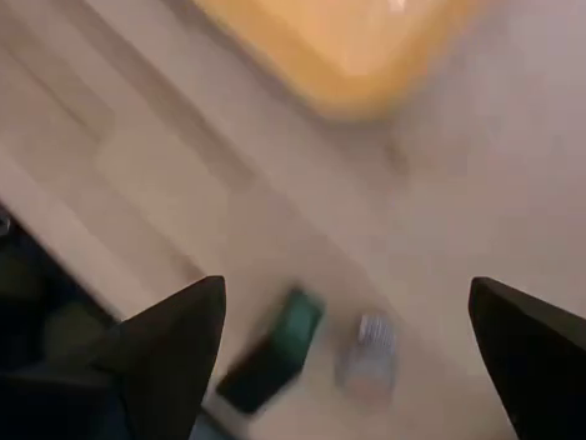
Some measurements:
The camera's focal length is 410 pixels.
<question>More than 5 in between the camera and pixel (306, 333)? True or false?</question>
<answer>true</answer>
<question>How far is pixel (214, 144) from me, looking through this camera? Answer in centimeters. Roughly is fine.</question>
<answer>29 cm</answer>
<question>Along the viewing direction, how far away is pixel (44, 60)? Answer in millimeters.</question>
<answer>302 mm</answer>
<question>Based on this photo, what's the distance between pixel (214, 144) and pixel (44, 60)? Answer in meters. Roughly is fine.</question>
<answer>0.14 m</answer>
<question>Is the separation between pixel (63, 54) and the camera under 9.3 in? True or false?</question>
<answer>false</answer>
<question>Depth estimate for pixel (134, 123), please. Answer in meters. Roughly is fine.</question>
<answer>0.30 m</answer>
